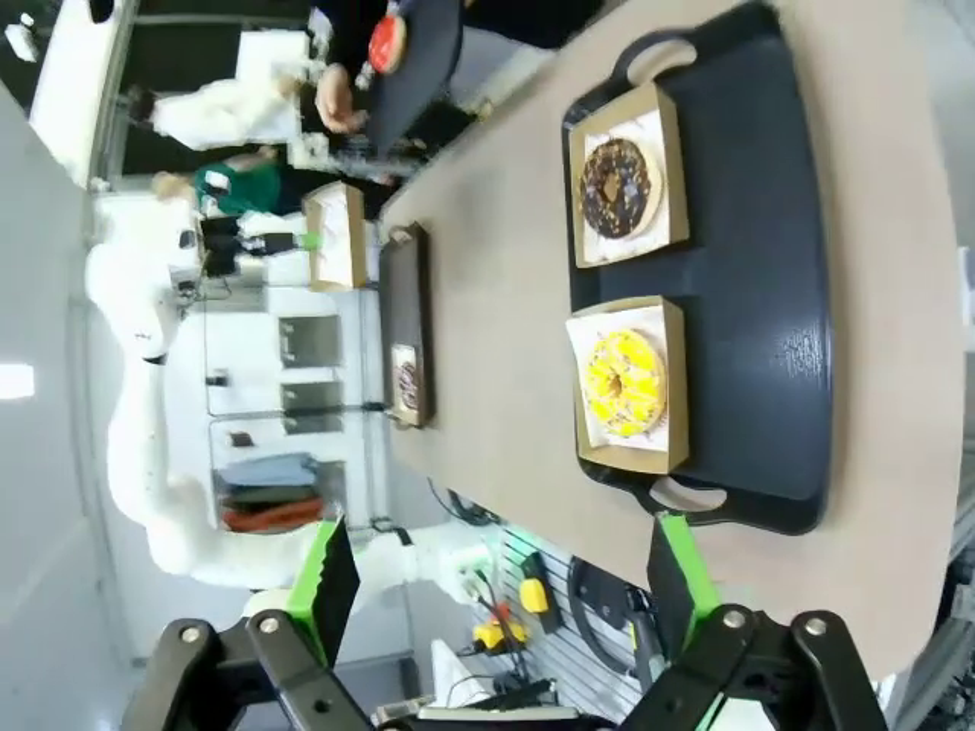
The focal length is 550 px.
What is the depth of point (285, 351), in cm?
421.9
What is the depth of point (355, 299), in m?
4.489
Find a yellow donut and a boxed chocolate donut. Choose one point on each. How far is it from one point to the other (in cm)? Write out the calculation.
Yellow donut: pixel (625, 387), depth ≈ 45.9 cm
Boxed chocolate donut: pixel (625, 148), depth ≈ 44.2 cm
Gap across the image ≈ 20.7 cm
Depth gap = 45.9 − 44.2 = 1.7 cm
Distance = √(gap across the image² + depth gap²) = √(20.7² + 1.7²) = 20.8 cm
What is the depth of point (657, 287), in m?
0.467
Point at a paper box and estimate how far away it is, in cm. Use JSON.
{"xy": [332, 209], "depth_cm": 73.1}
